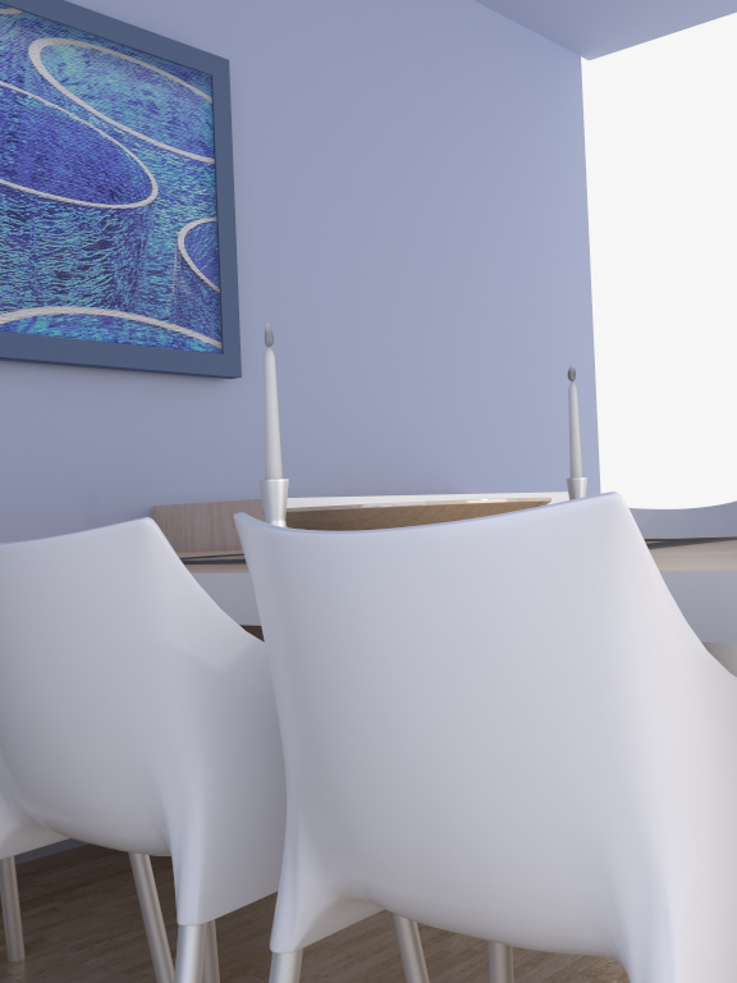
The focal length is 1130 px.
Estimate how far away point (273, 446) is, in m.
1.590
